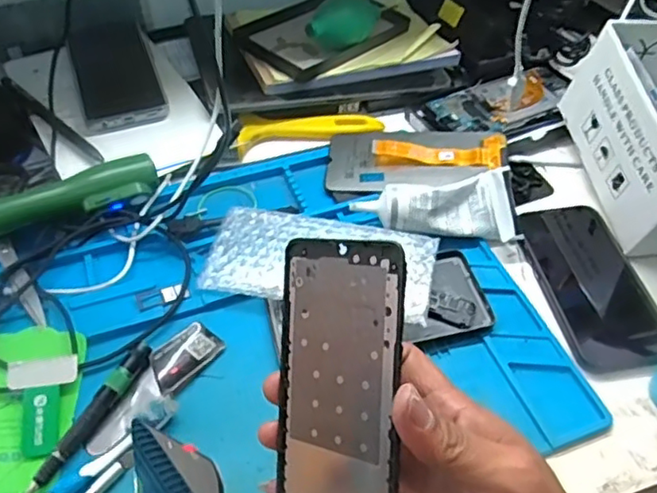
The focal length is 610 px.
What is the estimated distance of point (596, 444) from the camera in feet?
1.31

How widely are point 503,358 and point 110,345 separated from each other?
0.923ft

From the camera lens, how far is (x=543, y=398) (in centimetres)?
41.8

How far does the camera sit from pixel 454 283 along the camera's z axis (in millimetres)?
476

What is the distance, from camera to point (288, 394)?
1.044ft

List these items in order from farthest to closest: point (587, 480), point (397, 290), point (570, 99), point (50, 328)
point (570, 99) > point (50, 328) > point (587, 480) > point (397, 290)

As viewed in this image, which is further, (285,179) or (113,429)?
(285,179)

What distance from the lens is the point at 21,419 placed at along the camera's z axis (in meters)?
0.40

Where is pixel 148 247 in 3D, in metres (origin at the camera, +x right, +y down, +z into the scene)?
(-0.148, 0.001, 0.494)

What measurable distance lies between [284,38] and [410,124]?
0.515 feet

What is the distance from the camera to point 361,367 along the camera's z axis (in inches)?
11.38

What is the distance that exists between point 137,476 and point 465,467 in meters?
0.21

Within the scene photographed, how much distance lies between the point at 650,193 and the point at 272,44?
0.38 m

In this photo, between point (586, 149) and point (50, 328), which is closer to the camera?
point (50, 328)

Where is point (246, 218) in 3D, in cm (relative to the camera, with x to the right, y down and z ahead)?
(-6.8, -2.3, 50.1)

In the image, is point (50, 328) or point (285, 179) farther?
point (285, 179)

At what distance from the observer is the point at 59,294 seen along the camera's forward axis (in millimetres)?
455

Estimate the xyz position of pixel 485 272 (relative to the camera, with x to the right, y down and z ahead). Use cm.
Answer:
(12.5, 2.1, 48.1)

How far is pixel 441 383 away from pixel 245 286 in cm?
18.6

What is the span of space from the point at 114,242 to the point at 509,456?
1.176ft

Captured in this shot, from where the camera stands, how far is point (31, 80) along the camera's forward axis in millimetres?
599

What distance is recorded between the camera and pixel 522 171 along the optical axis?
1.856 feet

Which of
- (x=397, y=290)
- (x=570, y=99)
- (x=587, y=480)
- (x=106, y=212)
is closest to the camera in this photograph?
(x=397, y=290)
